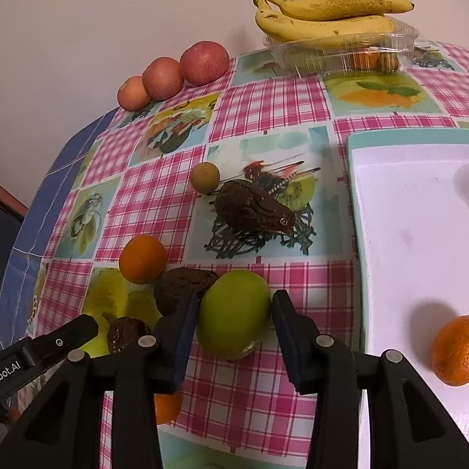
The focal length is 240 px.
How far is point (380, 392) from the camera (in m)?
0.053
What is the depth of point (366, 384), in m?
0.061
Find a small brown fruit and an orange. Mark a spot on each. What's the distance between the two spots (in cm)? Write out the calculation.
Small brown fruit: at (205, 174), depth ≈ 18.4 cm
Orange: at (143, 257), depth ≈ 16.0 cm
Gap in the image plane ≈ 7.6 cm
Depth gap = 18.4 − 16.0 = 2.4 cm
Distance = √(gap in the image plane² + depth gap²) = √(7.6² + 2.4²) = 8.0 cm
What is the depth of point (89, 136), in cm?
45.7
